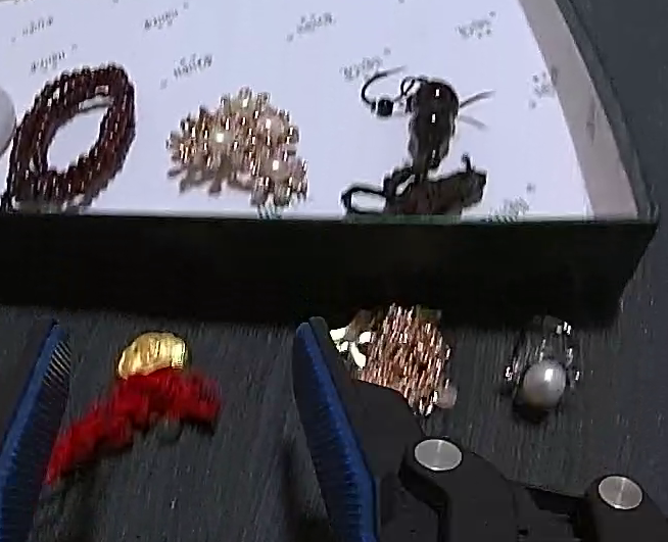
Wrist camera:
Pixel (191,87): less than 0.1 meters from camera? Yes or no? no
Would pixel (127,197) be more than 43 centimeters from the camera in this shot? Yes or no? no
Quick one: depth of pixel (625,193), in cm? 17.0
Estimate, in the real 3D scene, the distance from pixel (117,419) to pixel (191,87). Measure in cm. 14.7
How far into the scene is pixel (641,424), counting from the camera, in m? 0.155
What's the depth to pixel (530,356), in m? 0.157
